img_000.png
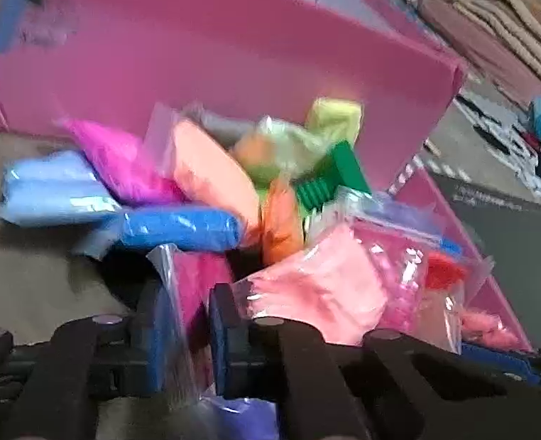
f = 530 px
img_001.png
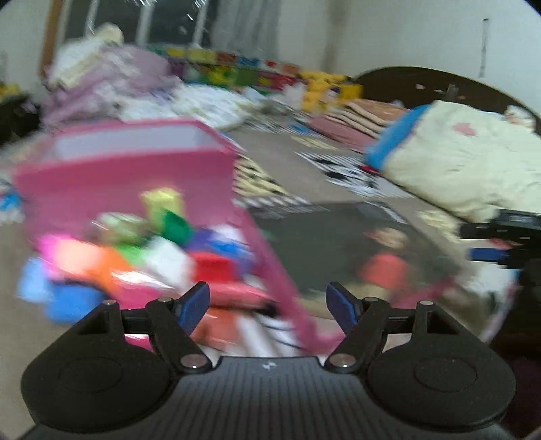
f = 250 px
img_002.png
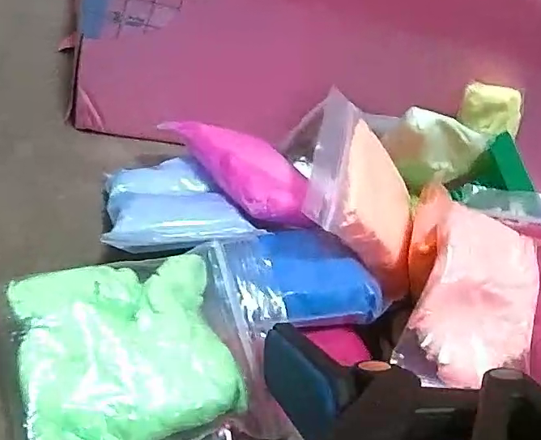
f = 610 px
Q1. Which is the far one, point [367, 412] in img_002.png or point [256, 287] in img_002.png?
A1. point [256, 287] in img_002.png

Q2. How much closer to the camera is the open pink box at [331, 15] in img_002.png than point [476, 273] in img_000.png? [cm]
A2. 4.8

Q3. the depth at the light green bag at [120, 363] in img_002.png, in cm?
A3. 14.4

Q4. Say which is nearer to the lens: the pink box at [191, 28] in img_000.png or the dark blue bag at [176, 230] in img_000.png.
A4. dark blue bag

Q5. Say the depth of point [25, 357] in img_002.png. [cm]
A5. 14.1

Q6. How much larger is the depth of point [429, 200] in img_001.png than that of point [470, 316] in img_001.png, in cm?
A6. 34.9

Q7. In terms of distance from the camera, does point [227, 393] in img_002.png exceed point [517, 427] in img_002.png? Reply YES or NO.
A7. YES

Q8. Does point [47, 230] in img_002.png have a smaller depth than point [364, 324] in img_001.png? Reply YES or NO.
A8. NO

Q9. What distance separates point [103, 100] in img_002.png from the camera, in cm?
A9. 23.4

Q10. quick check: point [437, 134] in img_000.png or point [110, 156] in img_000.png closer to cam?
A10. point [110, 156] in img_000.png

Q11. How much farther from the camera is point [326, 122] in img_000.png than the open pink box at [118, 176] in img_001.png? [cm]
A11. 6.0

